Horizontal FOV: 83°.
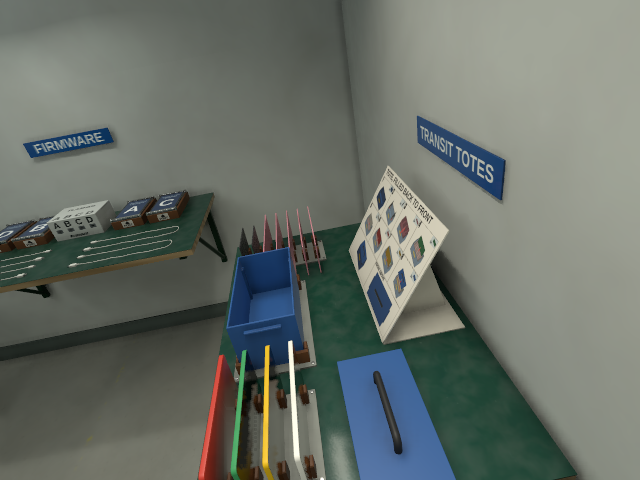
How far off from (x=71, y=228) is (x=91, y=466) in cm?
104.6

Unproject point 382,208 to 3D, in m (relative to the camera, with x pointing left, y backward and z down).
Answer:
(-0.175, -1.018, -0.088)

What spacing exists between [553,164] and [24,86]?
205.1 cm

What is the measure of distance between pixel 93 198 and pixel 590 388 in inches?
83.02

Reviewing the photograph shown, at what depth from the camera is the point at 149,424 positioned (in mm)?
1708

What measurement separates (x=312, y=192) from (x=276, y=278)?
1030mm

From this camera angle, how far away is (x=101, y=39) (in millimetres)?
1553

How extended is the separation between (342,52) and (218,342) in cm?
167.9

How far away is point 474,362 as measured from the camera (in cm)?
74.4

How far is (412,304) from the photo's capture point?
884 millimetres

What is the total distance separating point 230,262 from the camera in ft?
7.045

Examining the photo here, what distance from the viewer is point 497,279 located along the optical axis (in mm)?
683

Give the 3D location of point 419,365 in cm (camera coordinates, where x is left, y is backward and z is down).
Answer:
(-20.8, -75.9, 26.3)

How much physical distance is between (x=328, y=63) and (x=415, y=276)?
1.308 metres

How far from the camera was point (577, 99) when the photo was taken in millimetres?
412

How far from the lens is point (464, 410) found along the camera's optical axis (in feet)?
2.162

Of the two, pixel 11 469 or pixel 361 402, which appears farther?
pixel 11 469

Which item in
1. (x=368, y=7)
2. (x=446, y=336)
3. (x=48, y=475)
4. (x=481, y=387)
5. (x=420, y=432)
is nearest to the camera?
(x=420, y=432)

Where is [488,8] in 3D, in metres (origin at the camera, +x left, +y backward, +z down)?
(-0.253, -0.544, -0.347)

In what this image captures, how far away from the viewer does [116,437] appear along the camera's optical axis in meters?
1.676

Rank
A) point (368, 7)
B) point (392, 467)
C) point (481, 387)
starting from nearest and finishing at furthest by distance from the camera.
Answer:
point (392, 467) → point (481, 387) → point (368, 7)

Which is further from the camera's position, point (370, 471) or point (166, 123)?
point (166, 123)

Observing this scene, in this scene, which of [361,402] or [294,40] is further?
[294,40]
